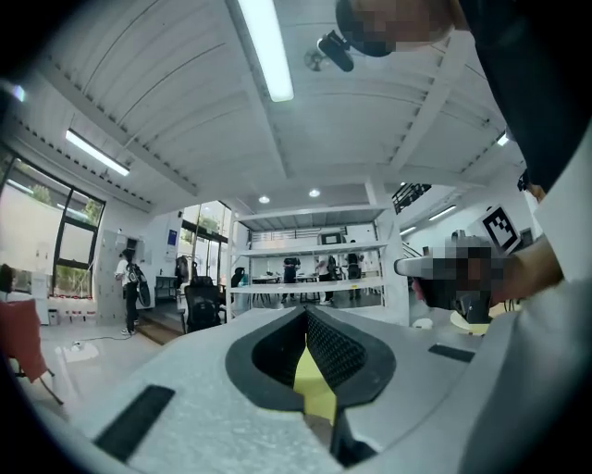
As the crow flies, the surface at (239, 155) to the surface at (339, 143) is one hundred forty-seven centimetres.
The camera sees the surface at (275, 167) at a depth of two hundred sixteen centimetres.
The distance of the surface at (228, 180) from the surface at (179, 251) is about three hundred twenty-six centimetres.
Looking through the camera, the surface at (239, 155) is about one hundred eighty-one centimetres away.
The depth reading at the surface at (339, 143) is one hundred seventy-four centimetres.
